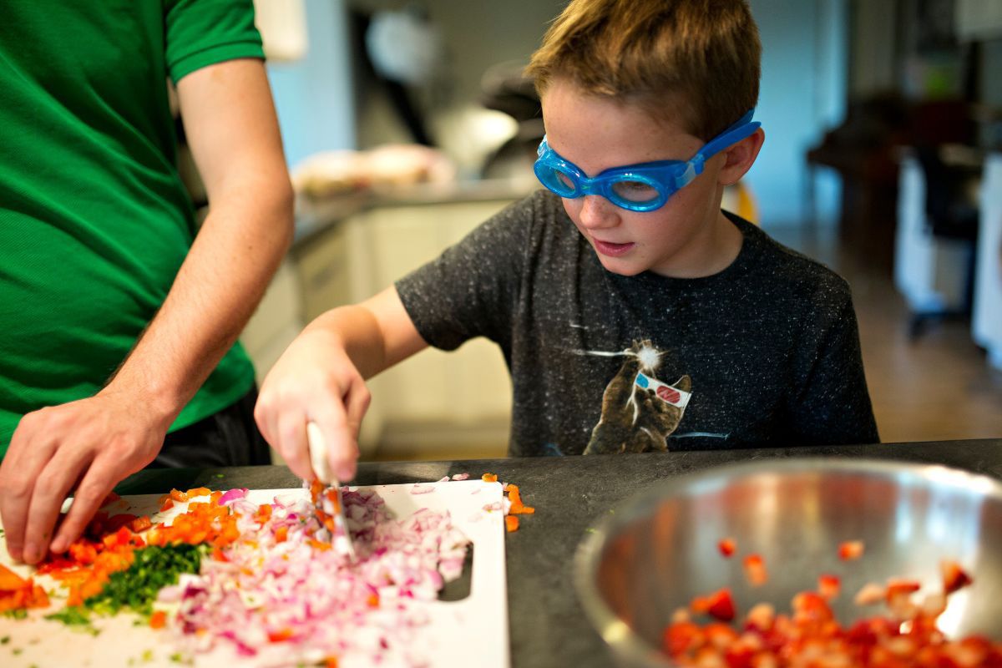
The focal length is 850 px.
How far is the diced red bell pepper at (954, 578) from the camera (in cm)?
64.6
